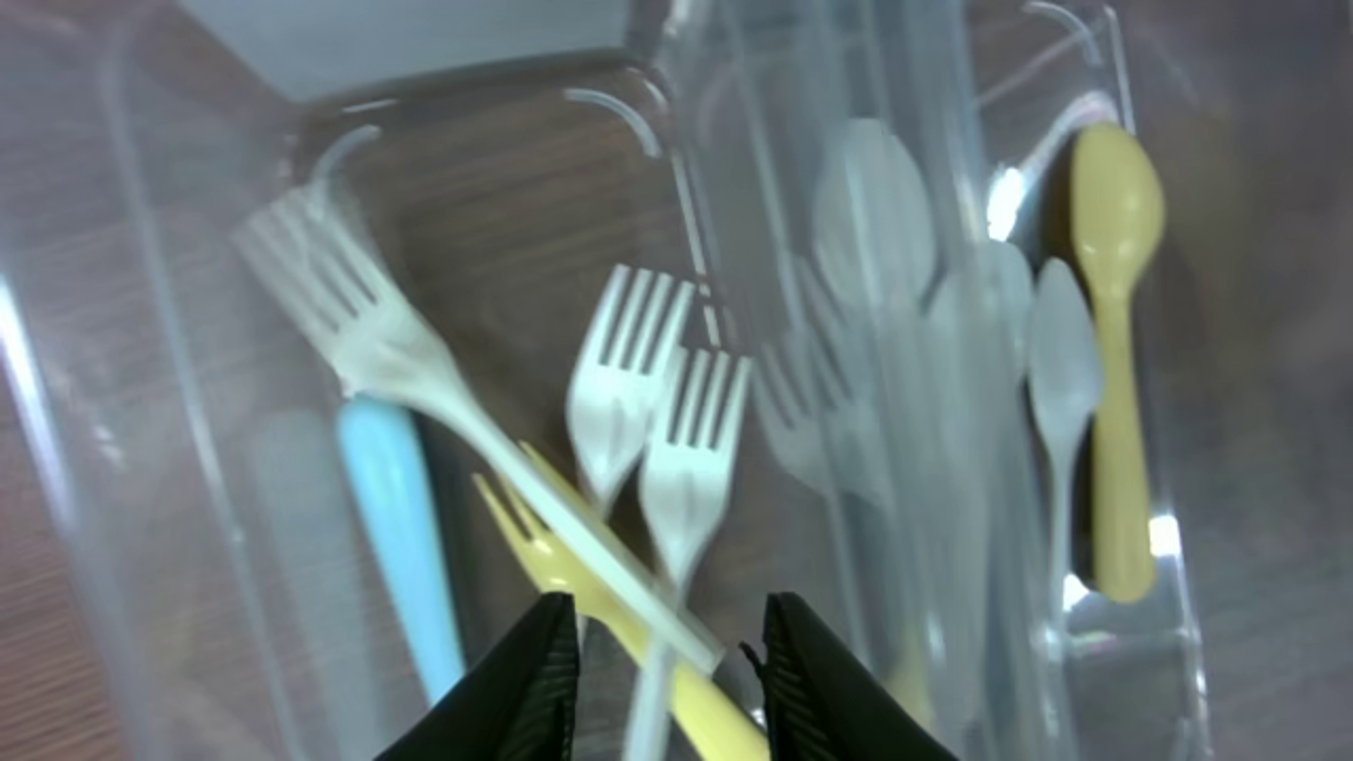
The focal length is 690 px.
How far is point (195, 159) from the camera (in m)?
0.193
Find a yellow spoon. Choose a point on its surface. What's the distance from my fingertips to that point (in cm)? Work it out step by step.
Where the fingertips would meet: pixel (669, 625), depth ~ 9.5 cm
Yellow spoon: pixel (1115, 182), depth ~ 21.7 cm
Forward = object depth - fingertip depth = 21.7 - 9.5 = 12.2 cm
Right of the fingertips ~ 14.1 cm
Down from the fingertips ~ -9.7 cm
Straight-line distance = sqrt(forward**2 + right**2 + down**2) = sqrt(12.2**2 + 14.1**2 + (-9.7)**2) = 21.0 cm
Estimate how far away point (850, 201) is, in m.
0.214
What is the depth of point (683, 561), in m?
0.215
